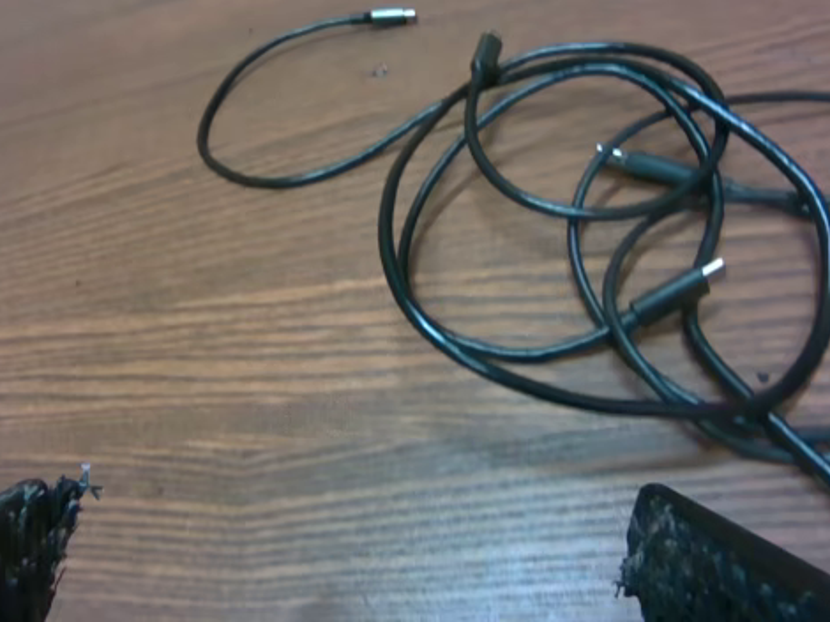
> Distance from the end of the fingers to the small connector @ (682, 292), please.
Around 13.4 cm to the small connector @ (682, 292).
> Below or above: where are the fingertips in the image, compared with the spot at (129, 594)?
The fingertips appear above the spot at (129, 594) in the image.
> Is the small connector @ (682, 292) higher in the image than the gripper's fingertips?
Yes.
